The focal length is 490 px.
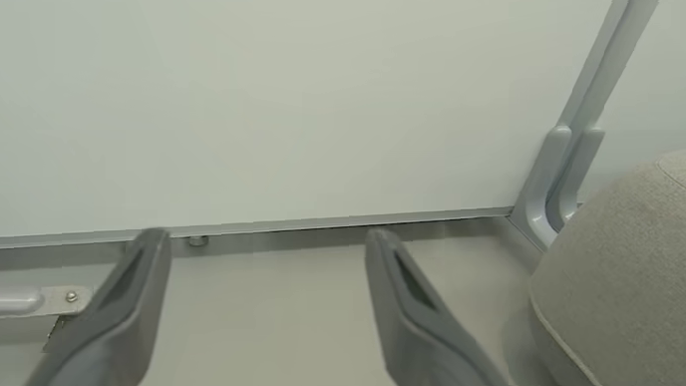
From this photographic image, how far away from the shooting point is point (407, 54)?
66.9 cm

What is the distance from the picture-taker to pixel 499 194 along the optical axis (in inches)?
35.03

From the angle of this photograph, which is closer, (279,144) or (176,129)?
(176,129)

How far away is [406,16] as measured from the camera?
639 mm

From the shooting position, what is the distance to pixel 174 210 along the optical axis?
0.68 m

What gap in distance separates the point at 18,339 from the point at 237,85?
442 millimetres

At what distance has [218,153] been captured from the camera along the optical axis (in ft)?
2.13

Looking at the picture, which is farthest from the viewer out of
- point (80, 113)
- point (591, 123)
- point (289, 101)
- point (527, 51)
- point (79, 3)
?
point (591, 123)

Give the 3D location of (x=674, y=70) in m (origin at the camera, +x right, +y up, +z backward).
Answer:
(0.518, 0.193, -0.859)

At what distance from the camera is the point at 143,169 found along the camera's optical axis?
0.62 m

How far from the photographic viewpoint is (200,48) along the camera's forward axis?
562 mm

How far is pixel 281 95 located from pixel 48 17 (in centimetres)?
28.8

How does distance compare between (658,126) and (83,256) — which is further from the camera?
(658,126)

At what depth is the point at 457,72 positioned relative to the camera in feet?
2.34

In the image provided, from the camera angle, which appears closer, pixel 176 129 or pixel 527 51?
pixel 176 129

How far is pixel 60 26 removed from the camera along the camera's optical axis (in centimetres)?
48.9

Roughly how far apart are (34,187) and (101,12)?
249mm

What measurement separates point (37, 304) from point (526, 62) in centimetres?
73.6

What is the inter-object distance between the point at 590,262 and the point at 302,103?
383 mm

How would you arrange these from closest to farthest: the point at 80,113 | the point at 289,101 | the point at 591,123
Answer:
1. the point at 80,113
2. the point at 289,101
3. the point at 591,123

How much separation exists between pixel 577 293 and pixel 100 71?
1.965ft

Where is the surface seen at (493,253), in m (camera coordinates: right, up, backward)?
(0.266, -0.109, -0.923)

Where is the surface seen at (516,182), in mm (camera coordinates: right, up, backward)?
(291, 18, -884)
